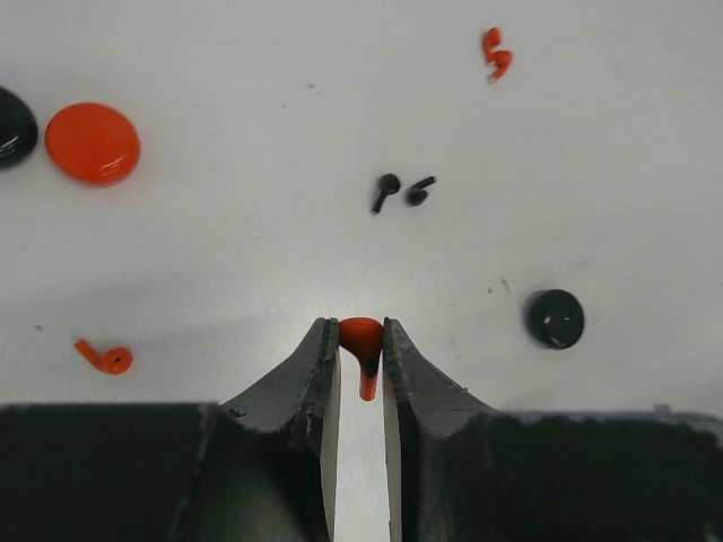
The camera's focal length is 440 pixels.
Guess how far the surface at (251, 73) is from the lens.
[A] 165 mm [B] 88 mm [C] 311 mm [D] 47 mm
[C]
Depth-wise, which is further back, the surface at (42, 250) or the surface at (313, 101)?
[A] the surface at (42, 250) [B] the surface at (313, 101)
[B]
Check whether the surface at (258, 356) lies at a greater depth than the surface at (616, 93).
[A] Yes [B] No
[B]
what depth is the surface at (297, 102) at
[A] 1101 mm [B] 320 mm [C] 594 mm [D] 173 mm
[B]
